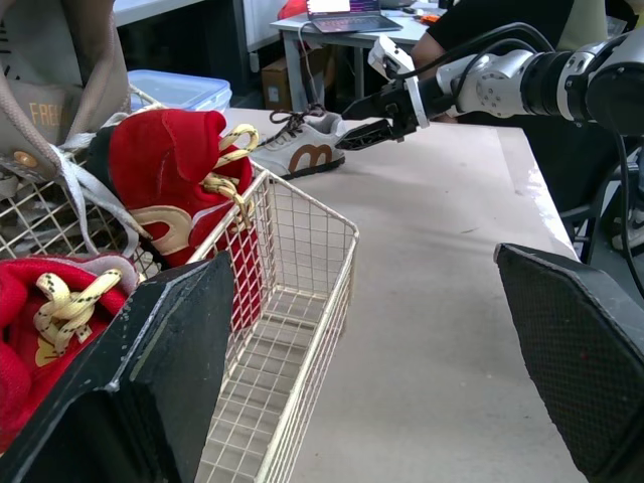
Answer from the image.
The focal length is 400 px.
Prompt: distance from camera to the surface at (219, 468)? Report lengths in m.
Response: 0.234 metres

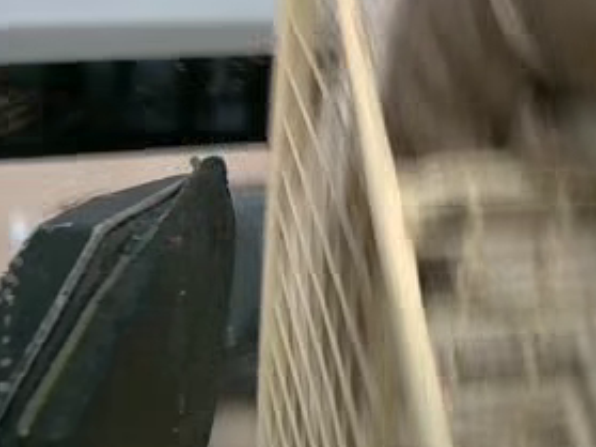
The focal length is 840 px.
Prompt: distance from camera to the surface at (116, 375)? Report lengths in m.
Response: 0.069 metres

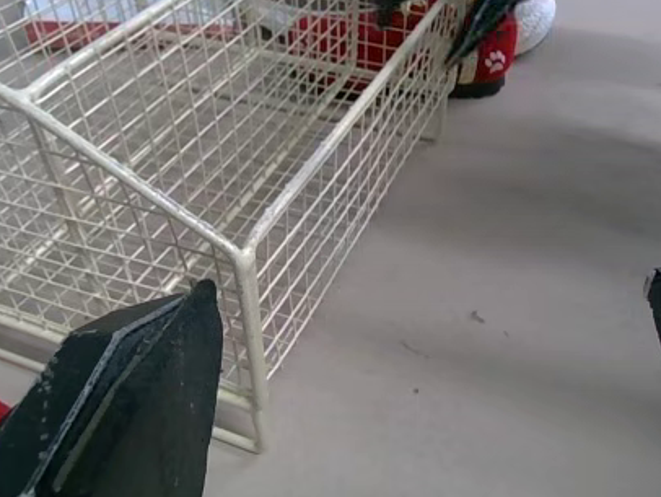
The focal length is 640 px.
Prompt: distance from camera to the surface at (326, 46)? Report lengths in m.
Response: 0.416 metres

